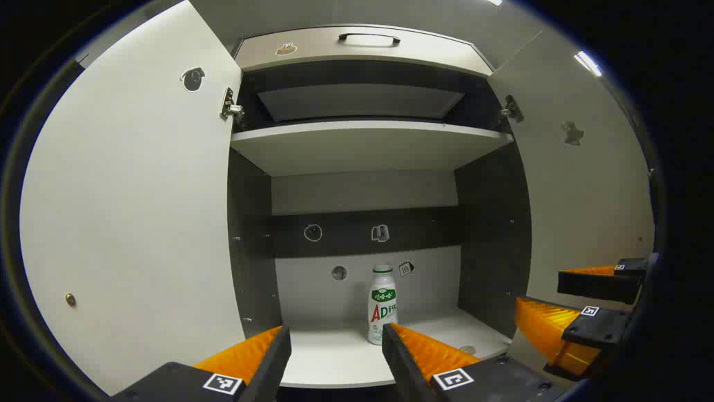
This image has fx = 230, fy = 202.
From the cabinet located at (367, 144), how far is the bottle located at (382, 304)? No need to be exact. 344 mm
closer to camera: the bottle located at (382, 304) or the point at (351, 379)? the point at (351, 379)
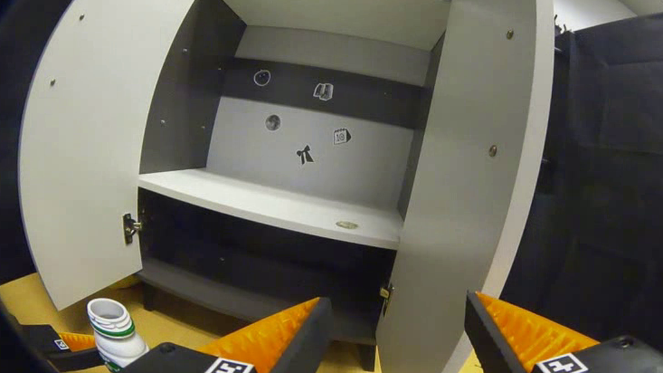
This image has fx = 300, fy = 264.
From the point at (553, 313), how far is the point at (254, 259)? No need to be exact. 1018 mm
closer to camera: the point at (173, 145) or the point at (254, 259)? the point at (173, 145)
